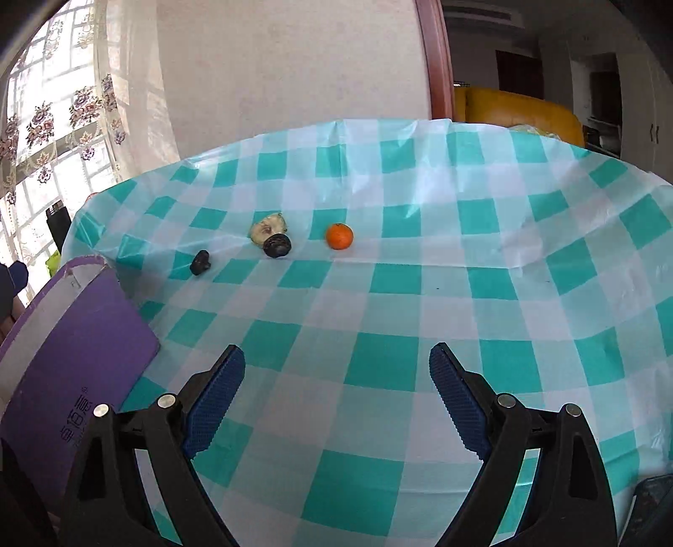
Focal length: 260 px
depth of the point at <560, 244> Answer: 222 millimetres or so.
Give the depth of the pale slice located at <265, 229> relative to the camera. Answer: The depth is 397 millimetres.
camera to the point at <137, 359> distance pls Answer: I'd estimate 215 millimetres.
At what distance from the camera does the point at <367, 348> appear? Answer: It's 226 millimetres away.
